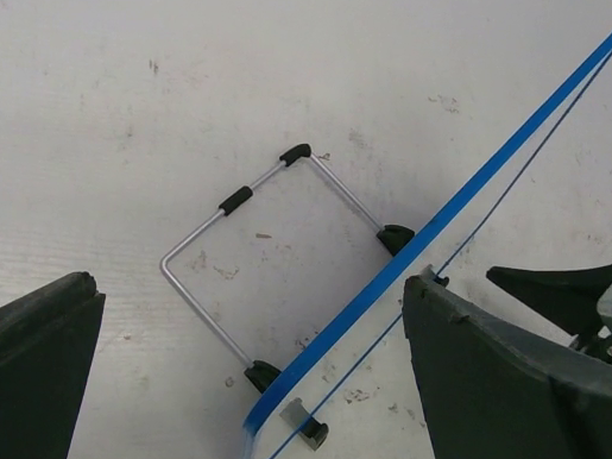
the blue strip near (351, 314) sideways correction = Right: 34 mm.
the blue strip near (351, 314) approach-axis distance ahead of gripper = 6 mm.
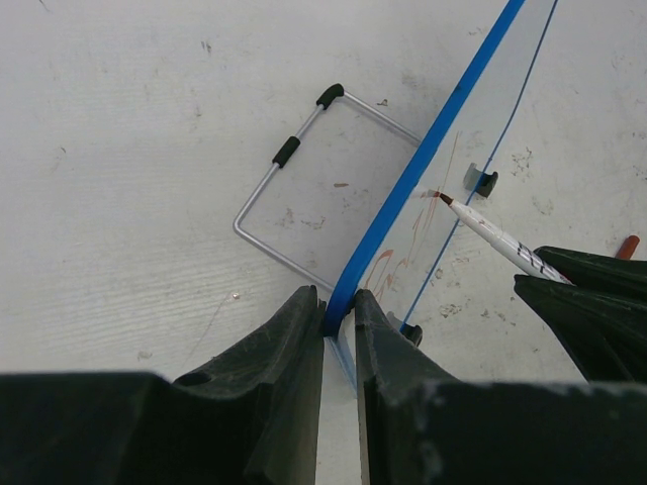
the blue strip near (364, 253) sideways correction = Right: 9 mm.
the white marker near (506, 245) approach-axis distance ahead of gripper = 52 mm.
